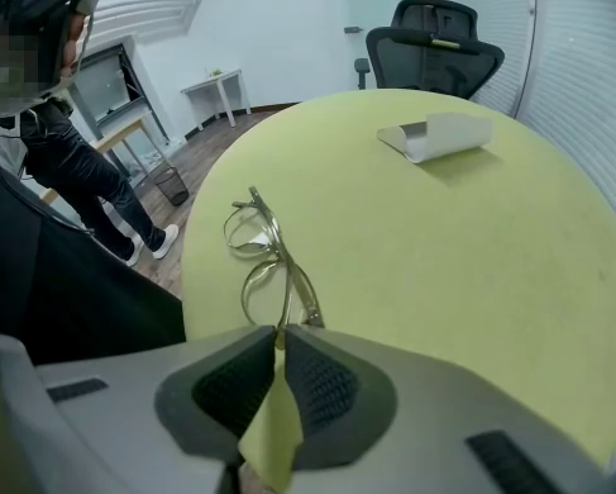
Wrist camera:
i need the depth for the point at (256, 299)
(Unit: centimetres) 13.9 centimeters
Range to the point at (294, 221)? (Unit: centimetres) 18.0 centimeters
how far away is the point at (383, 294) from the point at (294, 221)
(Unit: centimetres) 10.2 centimeters
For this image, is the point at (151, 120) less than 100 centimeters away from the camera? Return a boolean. False
